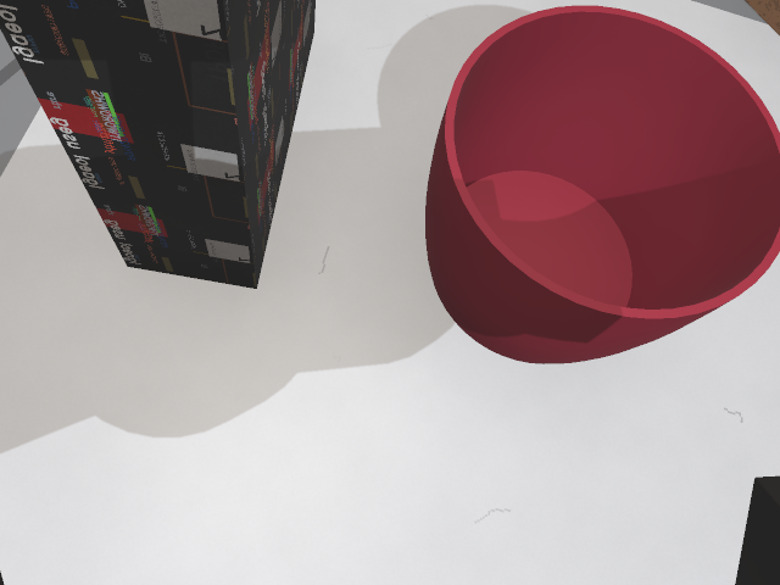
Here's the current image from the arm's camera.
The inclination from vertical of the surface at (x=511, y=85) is 5 degrees.
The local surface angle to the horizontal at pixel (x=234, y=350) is 0 degrees.
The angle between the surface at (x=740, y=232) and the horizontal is 87 degrees.
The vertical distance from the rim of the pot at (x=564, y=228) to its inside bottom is 7.7 centimeters.
